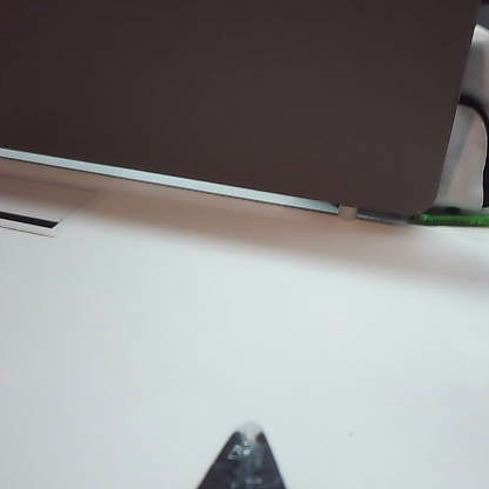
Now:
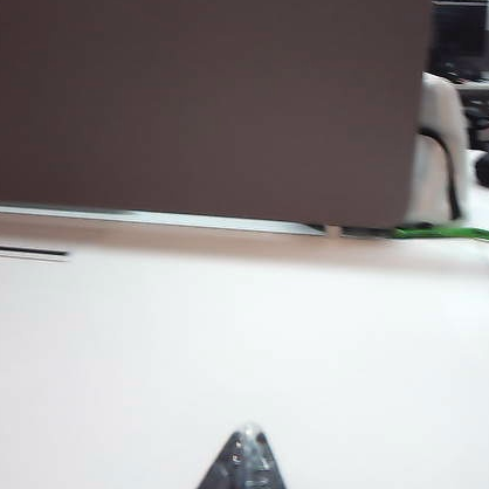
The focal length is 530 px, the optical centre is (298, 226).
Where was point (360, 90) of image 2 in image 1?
[394, 60]
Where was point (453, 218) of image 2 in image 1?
[487, 204]
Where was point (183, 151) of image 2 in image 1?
[185, 112]
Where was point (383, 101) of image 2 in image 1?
[419, 74]
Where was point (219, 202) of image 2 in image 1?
[224, 170]
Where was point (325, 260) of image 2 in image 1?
[336, 254]
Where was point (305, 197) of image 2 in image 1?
[321, 173]
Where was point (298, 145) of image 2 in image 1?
[316, 117]
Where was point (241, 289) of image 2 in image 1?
[237, 293]
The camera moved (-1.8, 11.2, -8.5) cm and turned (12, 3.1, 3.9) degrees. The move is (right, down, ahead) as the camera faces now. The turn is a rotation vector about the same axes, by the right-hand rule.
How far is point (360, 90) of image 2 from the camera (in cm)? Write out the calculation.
Same point in image 1: (394, 60)
Lens distortion: small
With the camera's turn undone = (394, 60) rotated by (-12, -3.1, -3.9) degrees = (354, 172)
Shift in y = 172 − 90 = 82 px
Pixels from centre = 172 − 226 = -54 px
Depth = (focal length × move down − pixels from centre × move ahead) / shift = (530 × 11.2 − (-54) × (-8.5)) / 82 = (5936 − 459) / 82 = 5477 / 82 = 66.8 cm
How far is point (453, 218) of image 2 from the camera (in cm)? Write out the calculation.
Same point in image 1: (487, 204)
Lens distortion: small
With the camera's turn undone = (487, 204) rotated by (-12, -3.1, -3.9) degrees = (459, 303)
Shift in y = 303 − 218 = 85 px
Pixels from centre = 303 − 226 = 77 px
Depth = (focal length × move down − pixels from centre × move ahead) / shift = (530 × 11.2 − 77 × (-8.5)) / 85 = (5936 − (-654.5)) / 85 = 6590.5 / 85 = 77.5 cm
